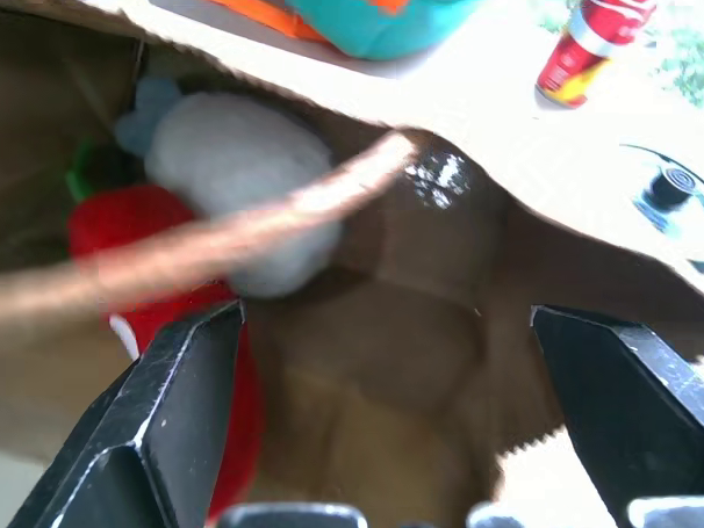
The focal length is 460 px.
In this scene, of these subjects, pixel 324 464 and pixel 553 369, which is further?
pixel 324 464

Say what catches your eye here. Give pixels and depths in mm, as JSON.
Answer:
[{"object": "pale fuzzy ball", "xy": [238, 173], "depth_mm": 170}]

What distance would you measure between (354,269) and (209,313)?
15.8 centimetres

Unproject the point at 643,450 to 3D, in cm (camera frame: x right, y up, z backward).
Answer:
(4.4, -2.8, -6.8)

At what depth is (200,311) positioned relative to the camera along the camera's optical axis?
0.087 meters

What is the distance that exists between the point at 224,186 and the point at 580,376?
5.22 inches

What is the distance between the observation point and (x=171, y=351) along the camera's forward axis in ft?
0.234

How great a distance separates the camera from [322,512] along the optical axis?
5.8cm

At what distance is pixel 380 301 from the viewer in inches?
9.24

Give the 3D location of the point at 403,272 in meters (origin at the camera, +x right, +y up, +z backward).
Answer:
(0.027, -0.005, -0.242)

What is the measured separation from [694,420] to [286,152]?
151 millimetres

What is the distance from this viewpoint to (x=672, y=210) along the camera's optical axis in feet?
1.093

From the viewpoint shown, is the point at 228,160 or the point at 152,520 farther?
the point at 228,160

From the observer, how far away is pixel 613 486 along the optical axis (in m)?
0.075

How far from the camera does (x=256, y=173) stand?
170mm

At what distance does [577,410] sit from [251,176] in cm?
13.0

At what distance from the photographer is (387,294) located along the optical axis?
0.238m

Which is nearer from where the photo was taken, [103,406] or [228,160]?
[103,406]
